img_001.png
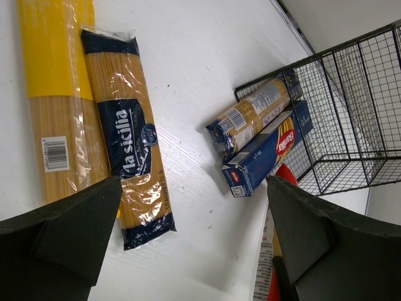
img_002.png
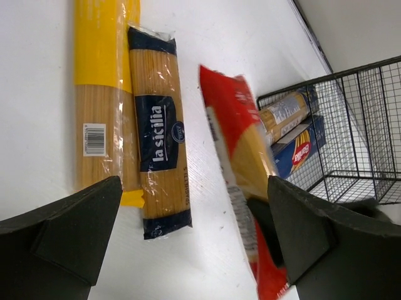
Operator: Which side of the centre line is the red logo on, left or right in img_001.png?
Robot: Right
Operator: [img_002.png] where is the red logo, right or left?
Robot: Right
